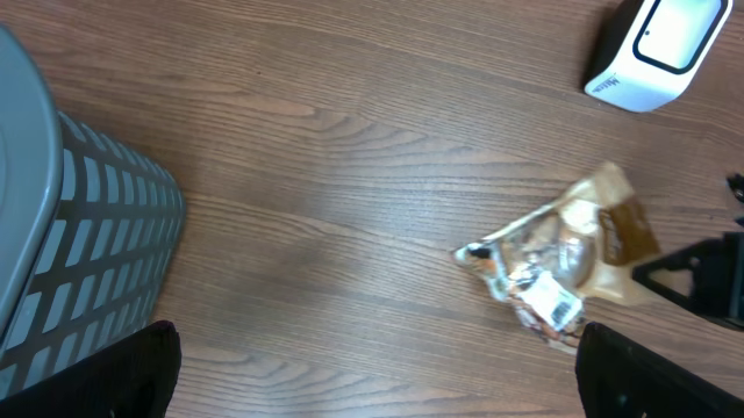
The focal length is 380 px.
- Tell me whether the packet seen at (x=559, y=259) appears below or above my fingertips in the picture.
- Above.
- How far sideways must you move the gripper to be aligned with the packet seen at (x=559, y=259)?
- Right 22 centimeters.
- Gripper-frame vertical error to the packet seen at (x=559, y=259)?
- Down 18 centimeters.
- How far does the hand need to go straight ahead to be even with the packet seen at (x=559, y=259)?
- Approximately 30 centimeters.
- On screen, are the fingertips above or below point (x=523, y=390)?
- Above.
